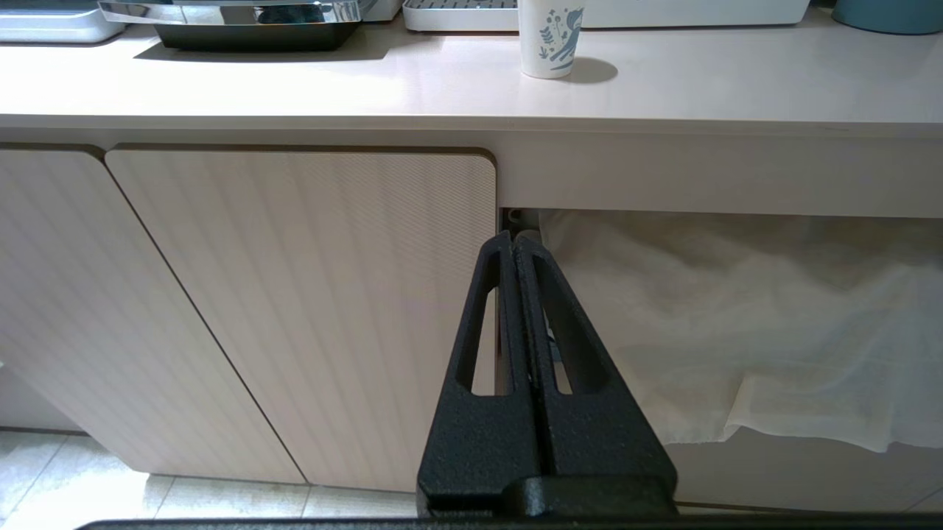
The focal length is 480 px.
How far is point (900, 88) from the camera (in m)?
0.451
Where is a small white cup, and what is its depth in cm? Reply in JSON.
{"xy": [555, 54], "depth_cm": 46.4}
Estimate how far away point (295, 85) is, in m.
0.488
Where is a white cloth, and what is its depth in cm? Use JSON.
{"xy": [764, 313], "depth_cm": 70.6}
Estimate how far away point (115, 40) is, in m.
0.617
